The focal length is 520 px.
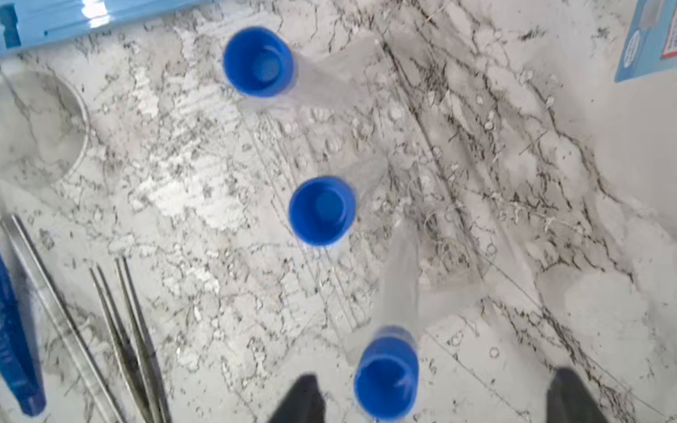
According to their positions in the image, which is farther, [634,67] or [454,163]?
[454,163]

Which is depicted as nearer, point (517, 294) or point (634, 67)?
point (634, 67)

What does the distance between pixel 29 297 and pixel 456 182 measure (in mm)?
239

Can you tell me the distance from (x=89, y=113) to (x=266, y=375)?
165 mm

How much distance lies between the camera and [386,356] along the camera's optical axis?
134 millimetres

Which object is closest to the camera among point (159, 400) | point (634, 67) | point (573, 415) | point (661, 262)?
point (573, 415)

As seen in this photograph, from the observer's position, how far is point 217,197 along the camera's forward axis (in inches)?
12.03

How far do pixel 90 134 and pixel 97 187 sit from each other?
0.090ft

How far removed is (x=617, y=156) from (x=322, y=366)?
196 mm

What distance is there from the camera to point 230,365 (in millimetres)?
320

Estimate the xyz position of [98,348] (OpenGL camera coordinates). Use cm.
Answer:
(-12.6, -6.5, -32.9)

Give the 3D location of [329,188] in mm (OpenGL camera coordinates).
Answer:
(-1, 6, -131)

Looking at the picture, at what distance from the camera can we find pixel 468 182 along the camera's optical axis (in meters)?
0.28

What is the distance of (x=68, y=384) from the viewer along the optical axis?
335 millimetres

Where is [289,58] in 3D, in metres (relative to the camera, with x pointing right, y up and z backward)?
(-0.011, 0.035, -0.127)

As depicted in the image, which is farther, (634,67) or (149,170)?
(149,170)

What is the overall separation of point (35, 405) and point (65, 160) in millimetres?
125

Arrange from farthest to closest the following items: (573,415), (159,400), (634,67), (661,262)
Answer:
(159,400), (661,262), (634,67), (573,415)

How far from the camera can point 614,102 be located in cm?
23.9

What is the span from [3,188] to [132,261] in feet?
0.26

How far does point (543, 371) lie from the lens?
0.29 metres

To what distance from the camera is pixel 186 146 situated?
303 millimetres

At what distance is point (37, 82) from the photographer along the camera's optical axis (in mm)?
309
